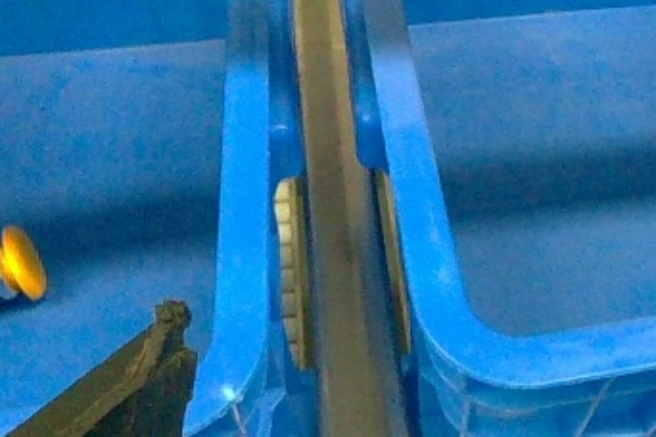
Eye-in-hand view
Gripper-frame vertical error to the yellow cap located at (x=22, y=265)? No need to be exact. 0.15 meters down
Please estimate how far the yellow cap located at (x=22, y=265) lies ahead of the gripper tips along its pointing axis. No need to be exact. ~0.21 meters
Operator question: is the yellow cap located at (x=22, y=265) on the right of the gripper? nope
